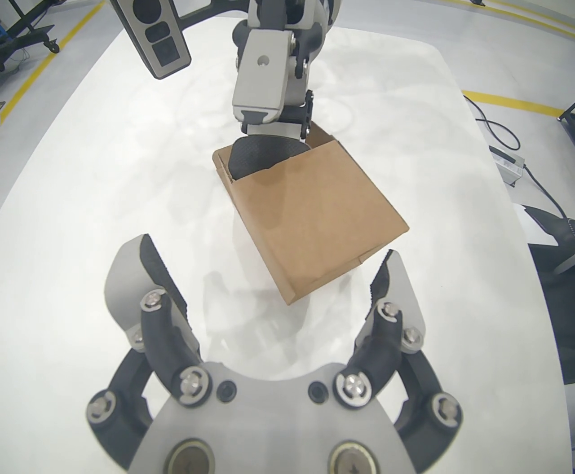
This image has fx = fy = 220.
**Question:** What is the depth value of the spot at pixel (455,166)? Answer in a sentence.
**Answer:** That's 25.9 centimeters.

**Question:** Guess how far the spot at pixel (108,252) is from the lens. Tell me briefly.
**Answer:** 20.0 centimeters or so.

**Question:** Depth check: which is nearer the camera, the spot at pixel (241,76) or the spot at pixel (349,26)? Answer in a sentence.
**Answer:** Pretty sure it's the spot at pixel (241,76).

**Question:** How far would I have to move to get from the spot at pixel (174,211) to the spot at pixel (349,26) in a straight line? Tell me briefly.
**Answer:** Close to 213.1 centimeters.

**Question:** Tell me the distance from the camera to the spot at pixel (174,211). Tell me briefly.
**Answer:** 21.9 centimeters or so.

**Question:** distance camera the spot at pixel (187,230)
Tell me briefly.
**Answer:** About 21.1 centimeters.

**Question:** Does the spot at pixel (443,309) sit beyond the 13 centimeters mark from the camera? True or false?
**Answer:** True.

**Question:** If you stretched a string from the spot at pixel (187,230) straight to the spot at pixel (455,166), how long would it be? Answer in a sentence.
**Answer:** I get 32.9 centimeters.

